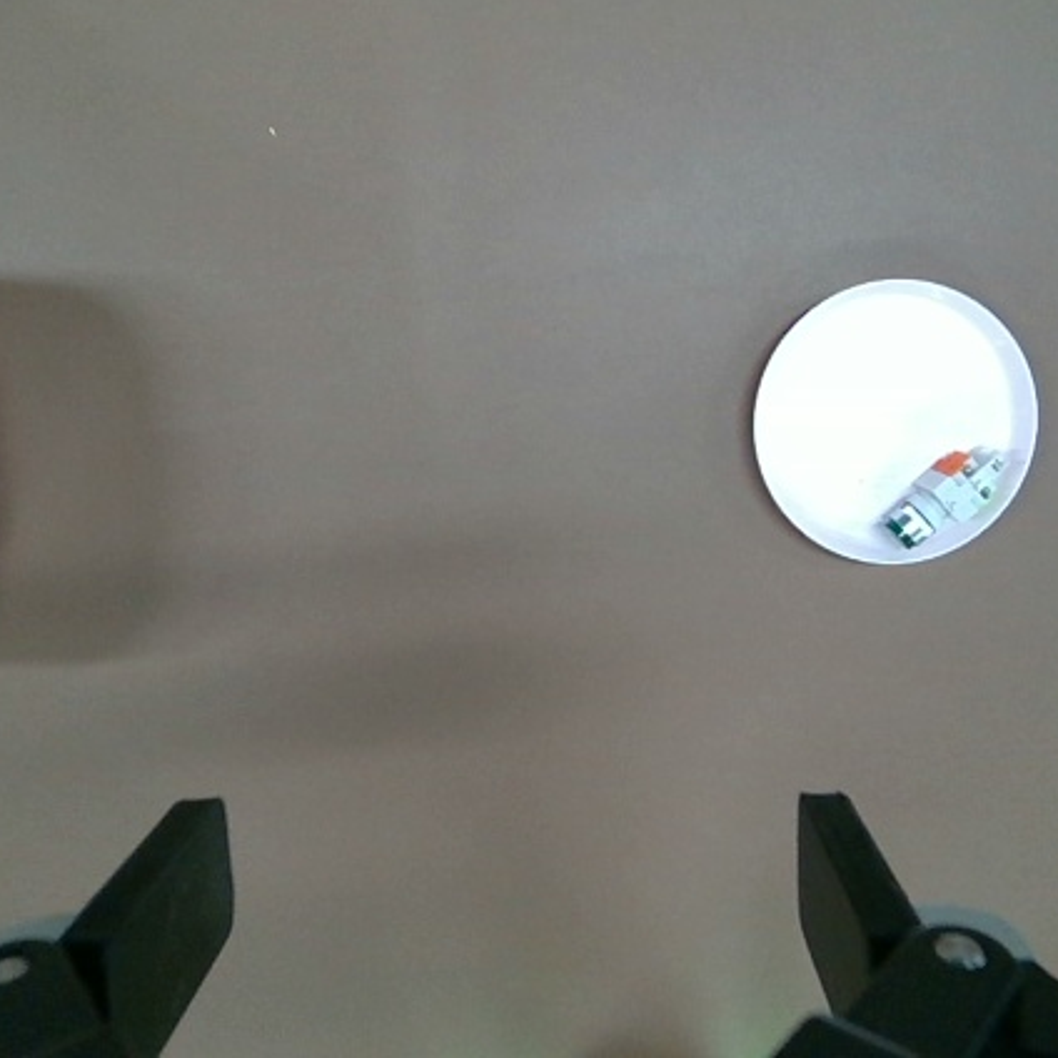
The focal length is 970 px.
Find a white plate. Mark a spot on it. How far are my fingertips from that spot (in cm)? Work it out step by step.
Where the fingertips would meet: pixel (514, 814), depth ≈ 16.4 cm
White plate: pixel (897, 373), depth ≈ 63.1 cm
Ahead = object depth − fingertip depth = 63.1 − 16.4 = 46.7 cm
Right of the fingertips ≈ 22.0 cm
Down from the fingertips ≈ -11.9 cm
Total distance = √(ahead² + right² + down²) = √(46.7² + 22.0² + (-11.9)²) = 53.0 cm
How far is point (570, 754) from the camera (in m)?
0.664
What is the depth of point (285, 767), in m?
0.664
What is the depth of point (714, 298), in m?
0.630
